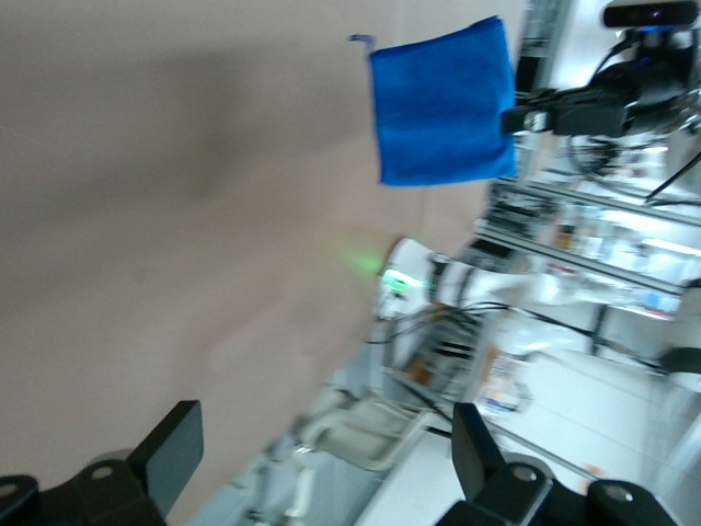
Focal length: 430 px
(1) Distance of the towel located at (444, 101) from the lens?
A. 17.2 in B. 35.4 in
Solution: A
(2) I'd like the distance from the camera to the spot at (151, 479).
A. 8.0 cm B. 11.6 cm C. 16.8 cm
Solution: B
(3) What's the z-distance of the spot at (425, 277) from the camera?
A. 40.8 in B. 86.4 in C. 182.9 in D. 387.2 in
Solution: A
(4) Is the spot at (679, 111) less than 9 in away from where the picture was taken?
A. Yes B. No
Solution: B
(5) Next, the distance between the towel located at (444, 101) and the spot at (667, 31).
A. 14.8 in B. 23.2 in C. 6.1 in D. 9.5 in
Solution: D
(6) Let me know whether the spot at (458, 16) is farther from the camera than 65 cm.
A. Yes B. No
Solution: A
